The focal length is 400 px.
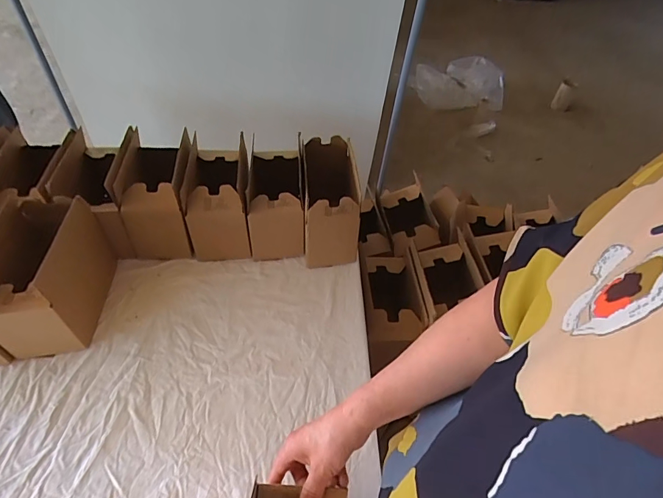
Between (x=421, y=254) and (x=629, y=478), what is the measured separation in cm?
80.5

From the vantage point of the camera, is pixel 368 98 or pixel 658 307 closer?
pixel 658 307

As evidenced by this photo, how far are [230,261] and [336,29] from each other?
1.562ft

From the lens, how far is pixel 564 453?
18.6 cm

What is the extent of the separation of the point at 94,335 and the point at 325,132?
680mm

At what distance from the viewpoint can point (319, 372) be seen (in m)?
0.69

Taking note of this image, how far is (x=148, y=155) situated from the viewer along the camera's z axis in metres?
0.83

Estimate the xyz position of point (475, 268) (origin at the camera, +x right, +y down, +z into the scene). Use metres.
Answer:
(0.315, 0.042, 0.884)

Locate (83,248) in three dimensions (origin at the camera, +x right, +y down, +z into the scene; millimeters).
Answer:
(-424, -1, 689)

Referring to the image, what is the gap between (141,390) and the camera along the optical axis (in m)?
0.65

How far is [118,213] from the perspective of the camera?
73.1cm

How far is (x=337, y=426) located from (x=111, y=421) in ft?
1.27

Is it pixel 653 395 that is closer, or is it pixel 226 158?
pixel 653 395

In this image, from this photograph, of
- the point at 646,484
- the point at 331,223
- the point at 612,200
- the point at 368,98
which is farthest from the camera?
the point at 368,98

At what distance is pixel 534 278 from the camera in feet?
1.11

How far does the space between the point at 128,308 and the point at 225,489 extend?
0.37 meters

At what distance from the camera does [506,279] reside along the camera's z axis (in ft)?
1.28

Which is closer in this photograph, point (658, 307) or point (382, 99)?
point (658, 307)

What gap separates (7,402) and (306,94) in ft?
2.47

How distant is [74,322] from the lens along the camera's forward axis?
0.64 m

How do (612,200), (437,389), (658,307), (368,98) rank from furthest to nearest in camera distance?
(368,98)
(437,389)
(612,200)
(658,307)

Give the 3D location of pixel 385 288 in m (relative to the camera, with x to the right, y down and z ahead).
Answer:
(0.121, 0.090, 0.908)

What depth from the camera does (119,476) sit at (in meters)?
0.56
